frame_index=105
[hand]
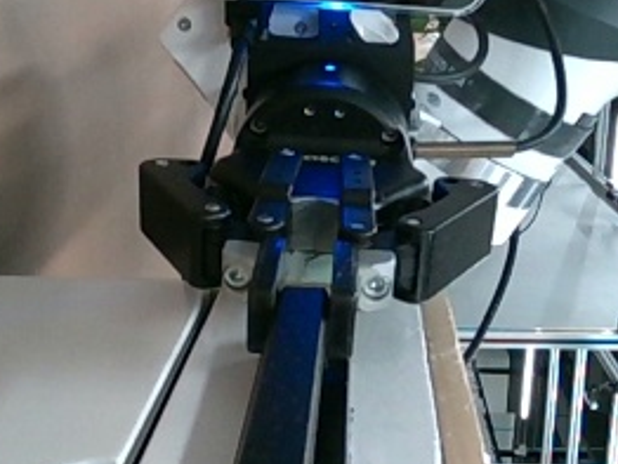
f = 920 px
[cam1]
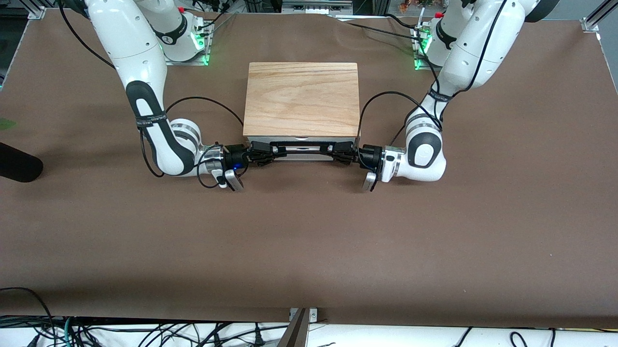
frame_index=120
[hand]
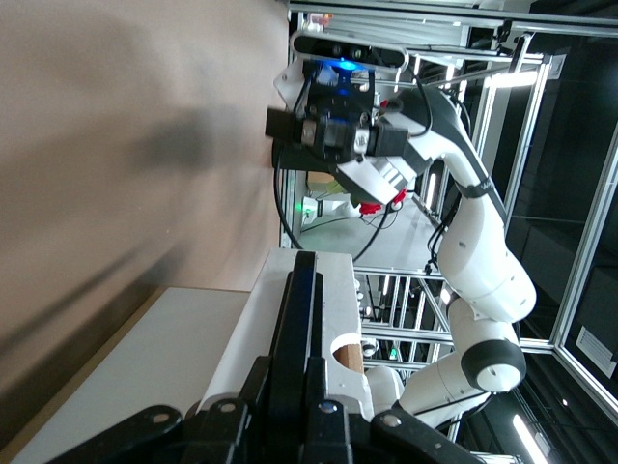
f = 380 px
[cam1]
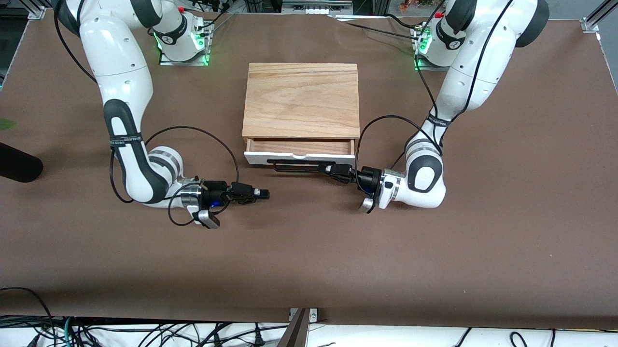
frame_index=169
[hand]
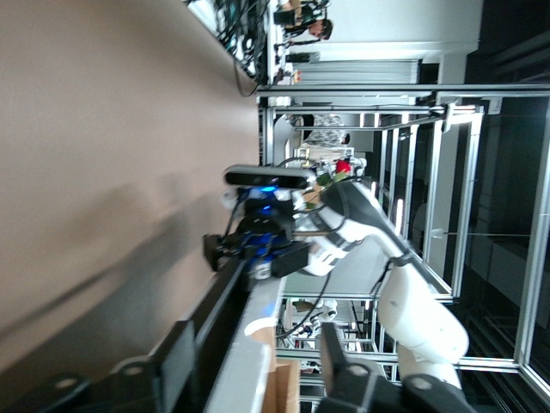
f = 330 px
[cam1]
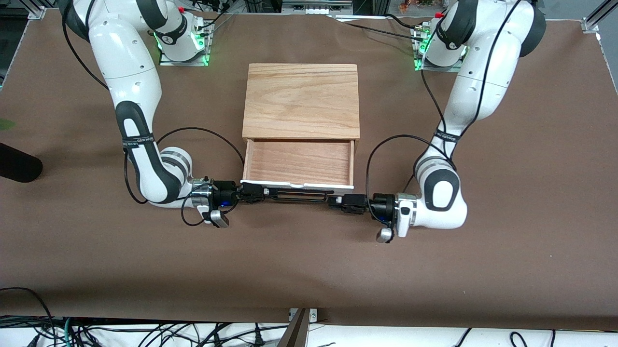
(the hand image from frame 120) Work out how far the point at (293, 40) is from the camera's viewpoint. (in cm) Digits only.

34.2

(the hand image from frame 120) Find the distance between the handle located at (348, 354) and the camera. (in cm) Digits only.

20.7

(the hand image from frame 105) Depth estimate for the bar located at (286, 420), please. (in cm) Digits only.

18.9

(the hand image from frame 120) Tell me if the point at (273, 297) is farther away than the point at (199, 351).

no

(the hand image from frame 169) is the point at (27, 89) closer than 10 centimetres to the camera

no

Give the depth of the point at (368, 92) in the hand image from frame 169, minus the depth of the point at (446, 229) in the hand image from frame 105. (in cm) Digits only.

97.9

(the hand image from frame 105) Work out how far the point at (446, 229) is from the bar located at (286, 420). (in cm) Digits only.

13.8

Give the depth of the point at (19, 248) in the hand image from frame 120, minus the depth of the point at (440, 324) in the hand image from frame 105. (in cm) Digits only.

-11.1

